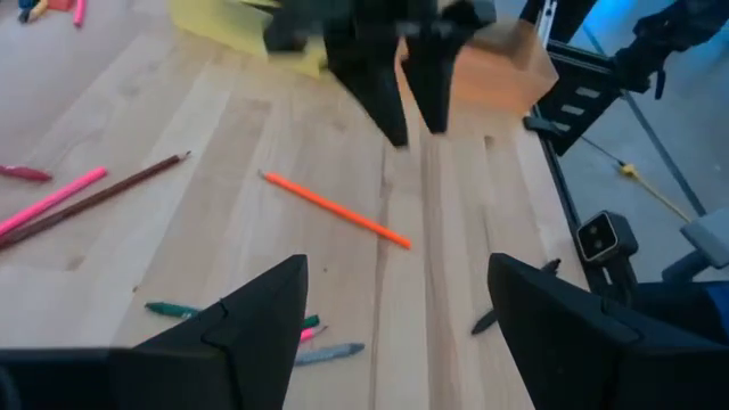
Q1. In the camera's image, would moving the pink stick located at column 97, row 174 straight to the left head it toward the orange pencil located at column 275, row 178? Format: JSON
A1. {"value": "no"}

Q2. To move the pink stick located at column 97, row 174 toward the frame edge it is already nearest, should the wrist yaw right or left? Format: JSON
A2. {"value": "right"}

